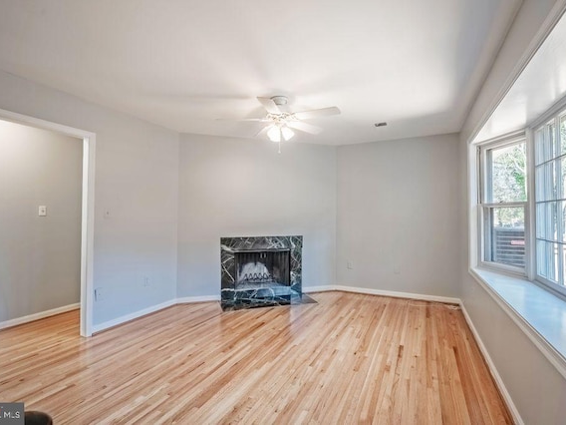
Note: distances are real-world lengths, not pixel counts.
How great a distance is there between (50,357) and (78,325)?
0.80m

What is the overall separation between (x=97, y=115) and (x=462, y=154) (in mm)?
4381

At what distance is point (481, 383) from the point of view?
2236 millimetres

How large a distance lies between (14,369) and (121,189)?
6.22 feet

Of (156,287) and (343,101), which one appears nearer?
(343,101)

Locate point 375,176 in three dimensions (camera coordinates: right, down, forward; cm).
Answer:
(146, -58, 469)

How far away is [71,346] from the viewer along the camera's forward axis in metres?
2.75

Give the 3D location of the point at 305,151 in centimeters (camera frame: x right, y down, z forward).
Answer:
(36, -100, 478)

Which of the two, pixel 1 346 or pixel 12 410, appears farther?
pixel 1 346

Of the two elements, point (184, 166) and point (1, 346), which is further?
point (184, 166)

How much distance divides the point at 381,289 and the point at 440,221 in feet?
4.44

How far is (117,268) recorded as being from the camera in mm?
3319

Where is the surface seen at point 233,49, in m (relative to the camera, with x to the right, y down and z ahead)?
(-0.35, -1.16, 2.07)

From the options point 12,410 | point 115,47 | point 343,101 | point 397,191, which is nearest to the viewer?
point 12,410

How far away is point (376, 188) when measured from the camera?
15.4 ft

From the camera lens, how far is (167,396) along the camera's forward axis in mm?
2015

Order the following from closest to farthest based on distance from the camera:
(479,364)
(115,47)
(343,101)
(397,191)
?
(115,47)
(479,364)
(343,101)
(397,191)

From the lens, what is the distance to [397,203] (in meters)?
4.55

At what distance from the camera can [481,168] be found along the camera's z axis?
11.0 ft

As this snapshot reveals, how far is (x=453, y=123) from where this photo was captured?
3.76 meters

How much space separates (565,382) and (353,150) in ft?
13.0

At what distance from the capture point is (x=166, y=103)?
3.07 metres

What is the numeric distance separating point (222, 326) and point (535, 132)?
3532 mm
